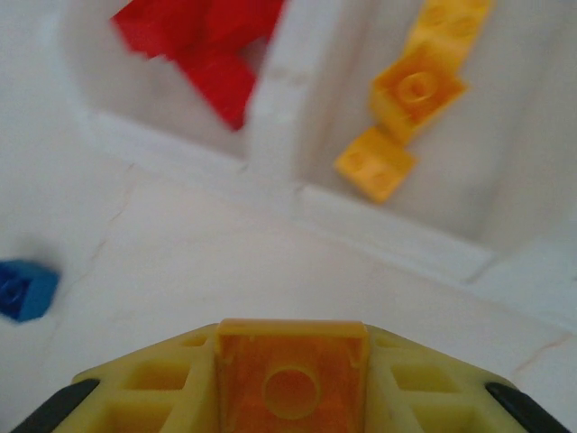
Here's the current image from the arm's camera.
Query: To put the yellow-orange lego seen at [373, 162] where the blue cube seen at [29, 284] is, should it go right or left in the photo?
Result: Left.
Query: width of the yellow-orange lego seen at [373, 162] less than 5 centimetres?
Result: Yes.
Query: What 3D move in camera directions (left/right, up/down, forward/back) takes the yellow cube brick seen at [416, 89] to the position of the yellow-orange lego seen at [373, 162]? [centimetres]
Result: 1.7 centimetres to the left, 3.2 centimetres down, 1.3 centimetres forward.
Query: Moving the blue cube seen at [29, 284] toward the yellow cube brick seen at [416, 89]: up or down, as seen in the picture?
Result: Up.
